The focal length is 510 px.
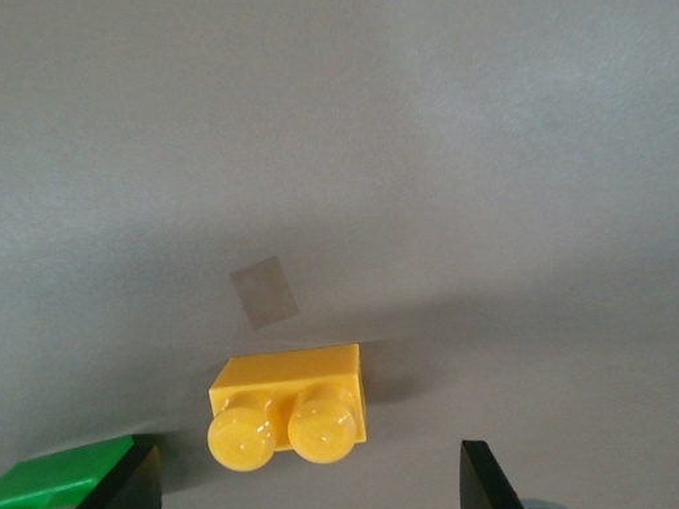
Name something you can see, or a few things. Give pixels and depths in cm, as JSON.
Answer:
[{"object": "green brick", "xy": [46, 497], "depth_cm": 22.0}, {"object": "yellow block", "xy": [288, 409], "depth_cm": 20.8}]

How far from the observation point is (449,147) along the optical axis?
0.228 metres

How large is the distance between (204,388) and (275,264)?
72 millimetres

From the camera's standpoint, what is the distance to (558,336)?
0.240 meters

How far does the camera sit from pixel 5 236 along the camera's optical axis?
238 mm

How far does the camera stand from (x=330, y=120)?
227 mm

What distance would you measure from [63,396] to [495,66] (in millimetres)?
257

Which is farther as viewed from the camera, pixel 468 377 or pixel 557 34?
pixel 468 377

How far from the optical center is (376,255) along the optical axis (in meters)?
0.236

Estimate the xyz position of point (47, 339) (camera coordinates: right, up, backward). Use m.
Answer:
(-0.141, -0.041, -0.245)

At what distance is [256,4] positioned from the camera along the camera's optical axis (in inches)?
8.67

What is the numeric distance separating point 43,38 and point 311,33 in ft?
0.387

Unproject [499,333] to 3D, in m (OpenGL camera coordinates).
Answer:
(0.076, -0.038, -0.240)

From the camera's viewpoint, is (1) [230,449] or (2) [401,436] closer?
(1) [230,449]

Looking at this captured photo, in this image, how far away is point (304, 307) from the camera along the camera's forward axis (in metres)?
0.241

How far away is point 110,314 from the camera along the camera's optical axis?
0.243 m

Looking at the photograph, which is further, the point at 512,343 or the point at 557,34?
the point at 512,343

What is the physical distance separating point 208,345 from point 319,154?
0.105 meters
